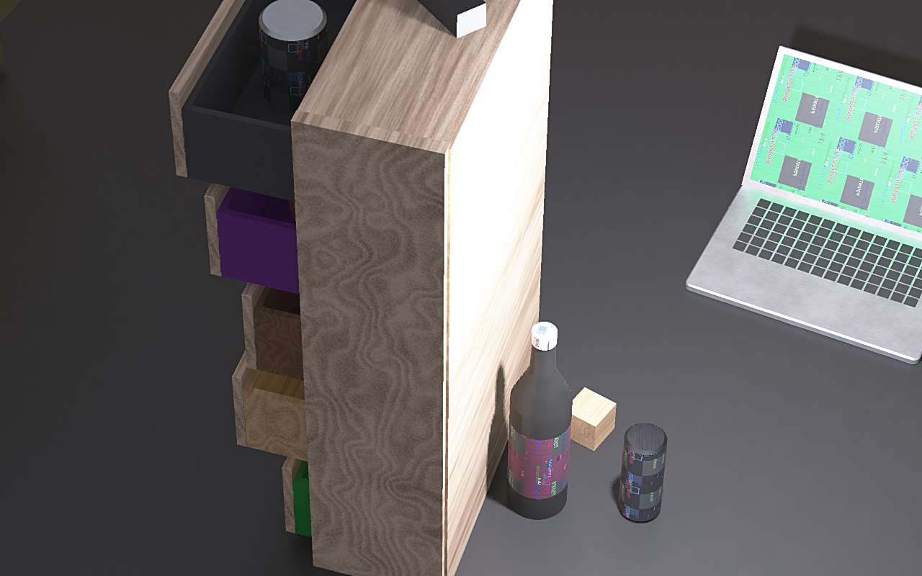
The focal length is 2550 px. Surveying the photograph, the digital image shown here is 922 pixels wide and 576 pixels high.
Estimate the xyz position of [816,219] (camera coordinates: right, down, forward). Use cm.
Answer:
(49.5, -9.5, 355.3)

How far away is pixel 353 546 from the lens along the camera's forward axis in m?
3.077

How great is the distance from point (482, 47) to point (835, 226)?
0.996 meters

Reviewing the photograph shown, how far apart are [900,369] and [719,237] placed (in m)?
0.324

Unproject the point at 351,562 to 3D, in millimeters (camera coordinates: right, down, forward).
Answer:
(-134, 334, 3101)

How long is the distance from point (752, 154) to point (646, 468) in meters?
0.661

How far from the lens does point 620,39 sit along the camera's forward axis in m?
3.846

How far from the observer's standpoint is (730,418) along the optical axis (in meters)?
3.307

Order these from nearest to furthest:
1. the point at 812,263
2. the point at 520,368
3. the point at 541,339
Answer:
the point at 541,339
the point at 520,368
the point at 812,263

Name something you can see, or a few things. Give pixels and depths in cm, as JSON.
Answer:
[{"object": "bottle", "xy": [539, 432], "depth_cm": 306.7}, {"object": "cube", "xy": [591, 418], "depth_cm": 323.9}]

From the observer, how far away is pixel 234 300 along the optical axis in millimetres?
3449

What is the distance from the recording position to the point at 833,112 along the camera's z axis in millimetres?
3538

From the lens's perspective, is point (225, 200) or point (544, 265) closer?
point (225, 200)

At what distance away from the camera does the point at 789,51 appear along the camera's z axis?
3545 millimetres

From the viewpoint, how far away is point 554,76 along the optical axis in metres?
3.784

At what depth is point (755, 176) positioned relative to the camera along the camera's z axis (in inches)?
141.53

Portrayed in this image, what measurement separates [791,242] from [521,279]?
55.8 cm

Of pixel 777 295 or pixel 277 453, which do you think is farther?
pixel 777 295
